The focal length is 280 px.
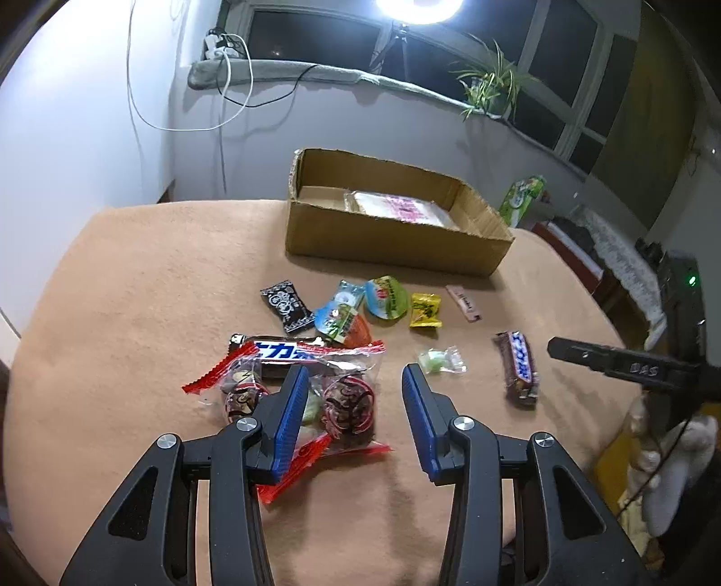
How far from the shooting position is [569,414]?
207 mm

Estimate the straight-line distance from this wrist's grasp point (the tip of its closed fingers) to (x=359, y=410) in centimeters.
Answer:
2.7

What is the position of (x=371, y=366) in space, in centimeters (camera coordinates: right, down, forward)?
(1.0, 4.1, 16.7)

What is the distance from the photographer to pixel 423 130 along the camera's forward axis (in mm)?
673

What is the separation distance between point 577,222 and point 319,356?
4.734 ft

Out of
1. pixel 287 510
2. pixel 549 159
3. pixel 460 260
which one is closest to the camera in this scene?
pixel 287 510

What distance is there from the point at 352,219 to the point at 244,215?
0.150 metres

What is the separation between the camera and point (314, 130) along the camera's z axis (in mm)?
622

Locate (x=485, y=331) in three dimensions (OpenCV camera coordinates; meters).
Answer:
(0.134, 0.032, 0.264)

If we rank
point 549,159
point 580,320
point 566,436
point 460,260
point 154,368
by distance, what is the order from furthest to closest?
point 549,159
point 580,320
point 460,260
point 566,436
point 154,368

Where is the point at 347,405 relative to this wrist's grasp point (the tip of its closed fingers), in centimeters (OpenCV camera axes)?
(-0.4, 2.1, 1.0)

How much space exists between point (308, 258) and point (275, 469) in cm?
23.0

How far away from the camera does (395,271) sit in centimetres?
29.4

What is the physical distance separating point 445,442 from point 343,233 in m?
0.212

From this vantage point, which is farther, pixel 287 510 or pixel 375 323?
pixel 375 323

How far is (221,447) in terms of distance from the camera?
2.49 inches

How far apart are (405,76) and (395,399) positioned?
81.0 cm

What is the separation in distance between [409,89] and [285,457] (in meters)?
0.803

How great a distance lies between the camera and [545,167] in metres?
0.814

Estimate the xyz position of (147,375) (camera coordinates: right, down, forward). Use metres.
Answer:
(-0.148, 0.054, 0.151)

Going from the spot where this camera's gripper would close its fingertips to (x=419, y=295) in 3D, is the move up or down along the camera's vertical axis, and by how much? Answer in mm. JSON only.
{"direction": "up", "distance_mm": 39}

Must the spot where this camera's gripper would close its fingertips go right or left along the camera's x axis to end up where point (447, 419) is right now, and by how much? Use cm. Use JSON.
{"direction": "right", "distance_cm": 3.0}

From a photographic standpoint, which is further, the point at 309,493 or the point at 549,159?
the point at 549,159

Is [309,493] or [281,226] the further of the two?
[281,226]

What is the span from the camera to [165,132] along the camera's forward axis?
461 millimetres

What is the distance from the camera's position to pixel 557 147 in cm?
151.6

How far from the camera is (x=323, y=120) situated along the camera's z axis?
1.987ft
